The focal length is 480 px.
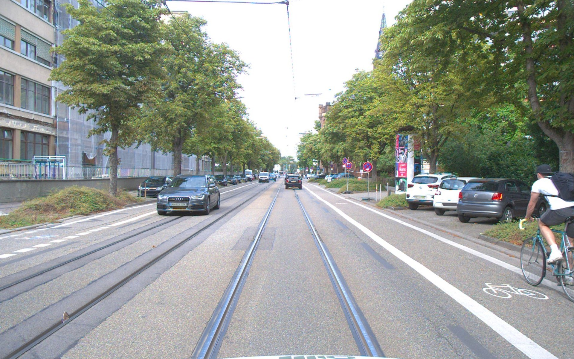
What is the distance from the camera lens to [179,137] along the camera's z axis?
110 feet

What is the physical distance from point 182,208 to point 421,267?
37.8 ft

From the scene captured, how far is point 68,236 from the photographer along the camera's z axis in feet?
39.8

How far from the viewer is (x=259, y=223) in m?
15.0

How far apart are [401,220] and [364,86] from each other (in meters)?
26.9

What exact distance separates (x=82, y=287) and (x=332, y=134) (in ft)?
212

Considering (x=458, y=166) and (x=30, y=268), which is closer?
(x=30, y=268)

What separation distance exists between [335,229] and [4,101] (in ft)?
129

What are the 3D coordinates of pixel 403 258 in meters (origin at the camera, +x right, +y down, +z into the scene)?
(2.10, 1.47, 9.05)

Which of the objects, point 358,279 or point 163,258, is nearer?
point 358,279

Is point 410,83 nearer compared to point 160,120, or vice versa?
point 410,83

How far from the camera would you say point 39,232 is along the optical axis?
13.2 meters

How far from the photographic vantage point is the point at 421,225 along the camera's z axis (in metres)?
15.8

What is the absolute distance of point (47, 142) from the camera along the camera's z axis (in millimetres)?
44629

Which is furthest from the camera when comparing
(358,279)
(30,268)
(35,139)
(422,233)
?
(35,139)

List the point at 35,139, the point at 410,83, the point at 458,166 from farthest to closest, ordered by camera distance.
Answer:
the point at 35,139 → the point at 458,166 → the point at 410,83

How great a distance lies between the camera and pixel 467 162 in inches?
1284

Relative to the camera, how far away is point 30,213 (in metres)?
17.3

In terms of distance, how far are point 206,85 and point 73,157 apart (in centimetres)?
1866

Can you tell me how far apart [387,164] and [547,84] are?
1645 inches

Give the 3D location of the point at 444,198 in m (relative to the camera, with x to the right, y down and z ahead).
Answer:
(5.96, 0.83, 18.81)

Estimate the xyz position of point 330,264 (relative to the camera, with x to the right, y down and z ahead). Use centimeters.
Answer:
(67, 145, 835)

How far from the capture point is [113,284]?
658 cm
